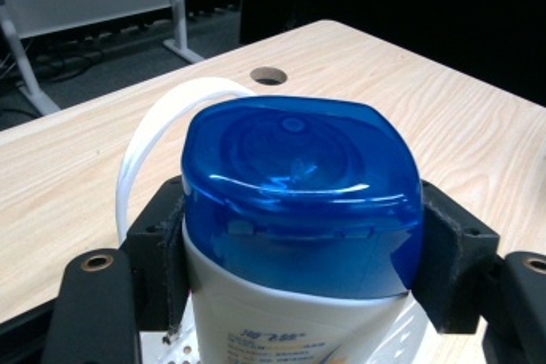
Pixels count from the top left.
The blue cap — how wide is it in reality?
Around 5 centimetres, I'd say.
